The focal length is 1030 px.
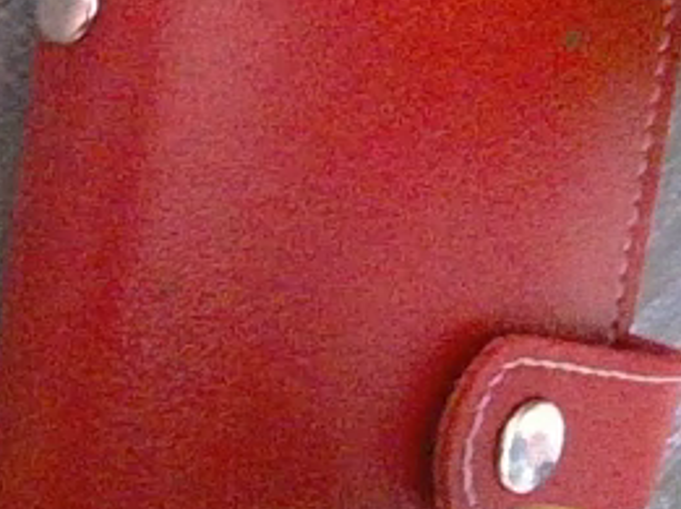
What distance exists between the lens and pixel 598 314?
0.394ft

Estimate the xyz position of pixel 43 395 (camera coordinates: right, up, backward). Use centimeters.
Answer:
(-2.4, -1.1, -8.1)

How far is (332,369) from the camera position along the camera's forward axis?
0.10 m

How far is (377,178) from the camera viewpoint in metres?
0.09

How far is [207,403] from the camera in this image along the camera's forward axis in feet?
0.28

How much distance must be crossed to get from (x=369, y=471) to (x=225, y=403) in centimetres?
1.9

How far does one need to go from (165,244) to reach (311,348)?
1.8cm

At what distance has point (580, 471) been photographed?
0.12m

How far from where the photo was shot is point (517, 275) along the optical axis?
0.358ft

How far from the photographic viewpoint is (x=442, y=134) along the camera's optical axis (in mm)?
98

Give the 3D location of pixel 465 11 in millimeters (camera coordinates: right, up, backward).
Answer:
(11, 23, -96)

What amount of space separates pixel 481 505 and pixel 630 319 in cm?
3.2

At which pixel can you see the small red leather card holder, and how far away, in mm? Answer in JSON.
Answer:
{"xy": [290, 335], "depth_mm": 91}

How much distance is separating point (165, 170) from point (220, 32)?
12 mm

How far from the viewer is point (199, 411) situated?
0.285 ft
